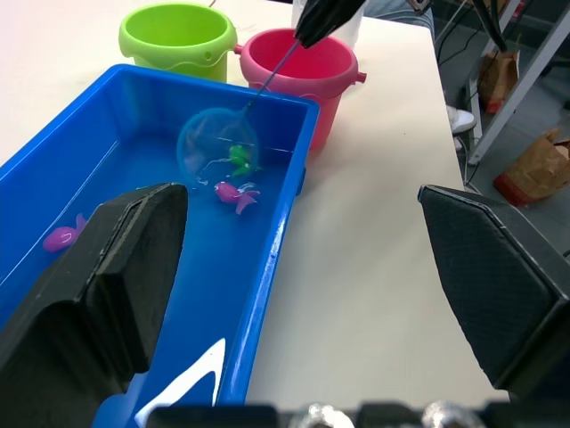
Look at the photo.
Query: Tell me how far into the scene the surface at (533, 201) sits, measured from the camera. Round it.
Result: Approx. 123 centimeters.
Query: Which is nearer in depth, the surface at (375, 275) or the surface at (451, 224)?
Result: The surface at (451, 224).
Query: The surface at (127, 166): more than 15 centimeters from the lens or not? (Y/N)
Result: Y.
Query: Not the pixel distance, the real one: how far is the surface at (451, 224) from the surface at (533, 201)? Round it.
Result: Approx. 143 centimeters.
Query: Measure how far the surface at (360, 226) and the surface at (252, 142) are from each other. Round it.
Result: Approx. 11 centimeters.
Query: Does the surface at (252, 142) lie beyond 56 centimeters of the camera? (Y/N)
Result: N.
